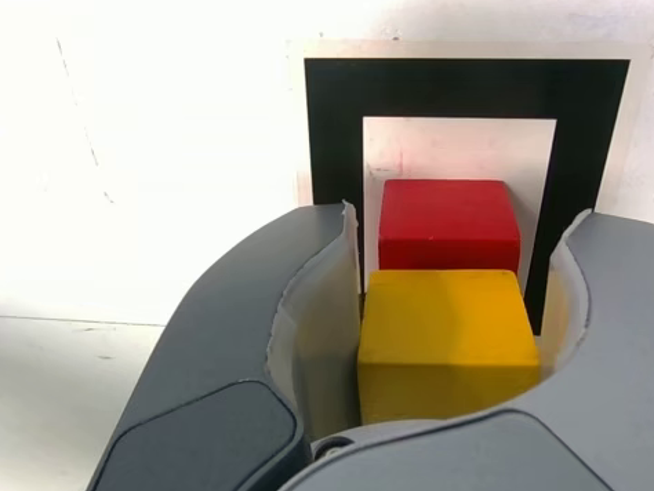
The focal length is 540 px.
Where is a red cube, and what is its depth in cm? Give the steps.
Pixel: (439, 224)
Edges: (380, 222), (518, 227)
Apparent size = sqrt((518 - 380)^2 + (227 - 222)^2) = 138 px
True size ≈ 4.0 cm
Distance = focal length * true size / apparent size = 540 * 4.0 / 138 = 15.7 cm
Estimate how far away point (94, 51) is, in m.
0.170
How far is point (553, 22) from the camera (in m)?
0.154
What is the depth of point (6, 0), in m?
0.165
